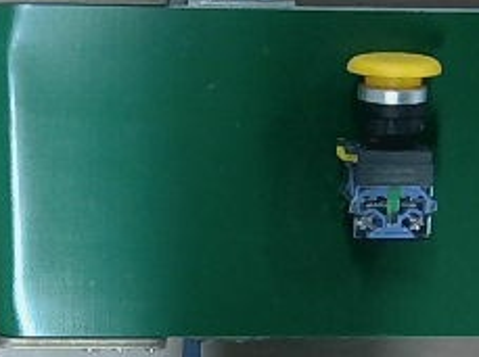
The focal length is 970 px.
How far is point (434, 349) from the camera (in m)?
0.523
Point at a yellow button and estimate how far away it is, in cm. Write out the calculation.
Pixel: (390, 69)
Edges: (348, 70), (442, 70)
Apparent span = 442 - 348 = 94 px
Actual span ≈ 4.1 cm
Depth = focal length · actual span / apparent span = 970 · 4.1 / 94 = 42.3 cm
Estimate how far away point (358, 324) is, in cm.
44.2
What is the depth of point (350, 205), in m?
0.426
